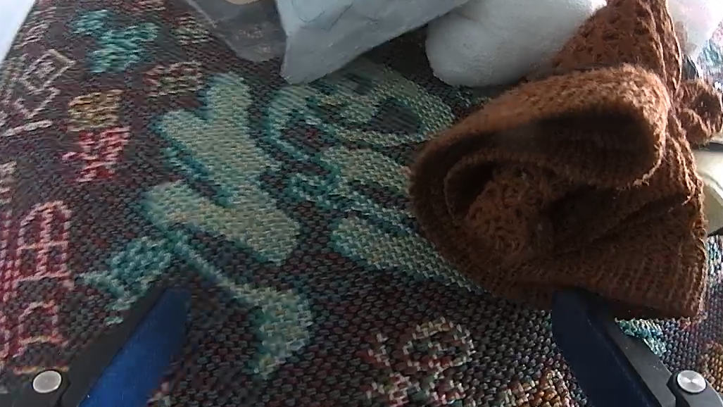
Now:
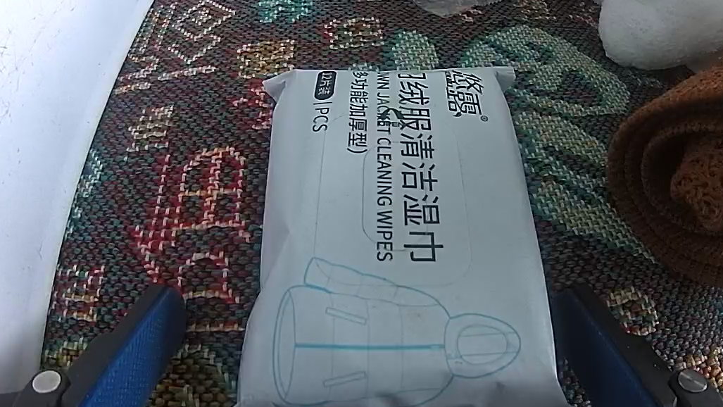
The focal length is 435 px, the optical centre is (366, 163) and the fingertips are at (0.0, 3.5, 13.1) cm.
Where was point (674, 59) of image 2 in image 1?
[505, 74]
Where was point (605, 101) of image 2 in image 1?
[423, 127]
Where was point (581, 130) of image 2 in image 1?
[392, 161]
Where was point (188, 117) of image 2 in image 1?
[26, 173]
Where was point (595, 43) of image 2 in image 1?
[423, 65]
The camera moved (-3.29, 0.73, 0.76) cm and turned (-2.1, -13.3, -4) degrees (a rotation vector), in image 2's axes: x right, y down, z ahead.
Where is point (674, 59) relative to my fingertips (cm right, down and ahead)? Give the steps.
In image 1: (505, 74)
Lens distortion: too large to triangulate
Estimated depth ≈ 14.8 cm
Right of the camera ≈ 13.1 cm
Down from the camera ≈ -4.4 cm
From the fingertips = (right, down, depth) - fingertips = (13.1, -4.4, 14.8) - (0.0, 3.5, 13.1) = (13.1, -7.9, 1.7) cm
Between the fingers? no
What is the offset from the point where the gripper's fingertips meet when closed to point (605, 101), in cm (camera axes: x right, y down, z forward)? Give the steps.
In image 1: (423, 127)
Lens distortion: too large to triangulate
Estimated depth ≈ 15.6 cm
Right of the camera ≈ 9.6 cm
Down from the camera ≈ -2.5 cm
From the fingertips = (right, down, depth) - fingertips = (9.6, -2.5, 15.6) - (0.0, 3.5, 13.1) = (9.6, -6.0, 2.5) cm
Between the fingers? no
